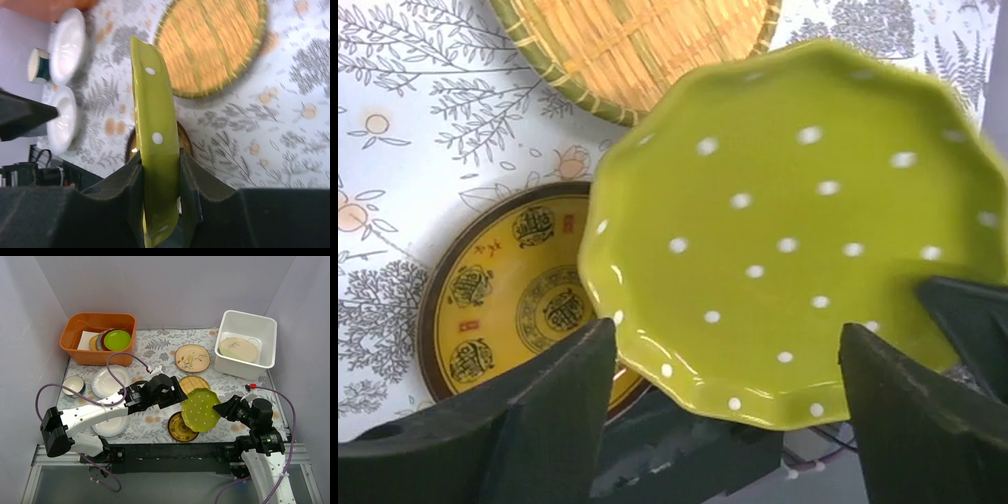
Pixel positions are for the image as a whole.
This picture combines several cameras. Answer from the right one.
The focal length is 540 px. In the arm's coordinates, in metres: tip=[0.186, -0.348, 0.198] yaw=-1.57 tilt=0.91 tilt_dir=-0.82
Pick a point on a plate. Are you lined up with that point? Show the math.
Plate: at (797, 231)
Spot straight below the gripper: (497, 232)
Offset right in the image ≈ 0.096 m
Offset up in the image ≈ 0.004 m
Image right, in the arm's axes = (cos(yaw), sin(yaw)) = (cos(-1.57), sin(-1.57)) = (0.001, -1.000)
Image up, in the arm's axes = (-sin(yaw), cos(yaw)) = (1.000, 0.001)
Move = offset right * image right + offset up * image up = 0.096 * (0.001, -1.000) + 0.004 * (1.000, 0.001) = (0.004, -0.096) m
New position = tip + move = (0.186, -0.348) + (0.004, -0.096) = (0.190, -0.444) m
Distance to move = sqrt(0.004^2 + (-0.096)^2) = 0.096 m
Lined up (within 0.02 m)? 0.096 >= 0.02, so no
